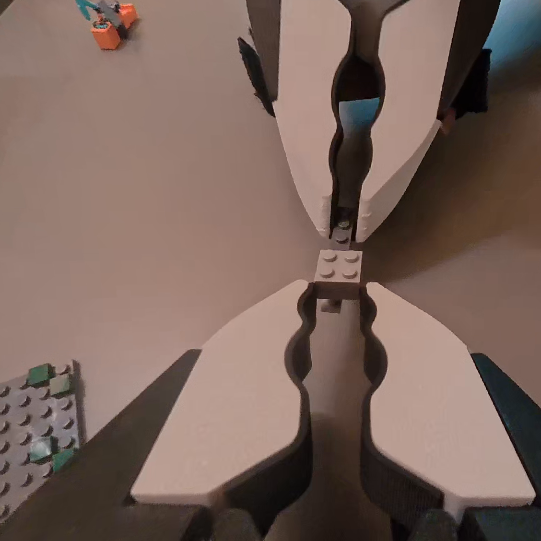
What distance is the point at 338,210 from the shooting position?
168 millimetres

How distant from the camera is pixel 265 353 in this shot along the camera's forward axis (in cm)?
9.3

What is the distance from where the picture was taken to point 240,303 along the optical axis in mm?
187

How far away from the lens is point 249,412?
76mm

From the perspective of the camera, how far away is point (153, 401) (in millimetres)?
82

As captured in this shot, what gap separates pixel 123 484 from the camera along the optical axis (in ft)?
0.214

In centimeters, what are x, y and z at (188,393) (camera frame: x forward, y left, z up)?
(8.3, 1.6, -2.7)

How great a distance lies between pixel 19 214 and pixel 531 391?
27.2 cm

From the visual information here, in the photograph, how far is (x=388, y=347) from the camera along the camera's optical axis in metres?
0.091

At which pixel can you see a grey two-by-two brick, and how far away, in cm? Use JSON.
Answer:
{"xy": [339, 265], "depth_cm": 13.7}

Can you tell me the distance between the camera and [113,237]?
0.224 meters

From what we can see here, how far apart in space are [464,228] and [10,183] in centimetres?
25.6

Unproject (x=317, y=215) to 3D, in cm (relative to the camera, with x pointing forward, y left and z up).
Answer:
(16.2, -2.1, 2.1)
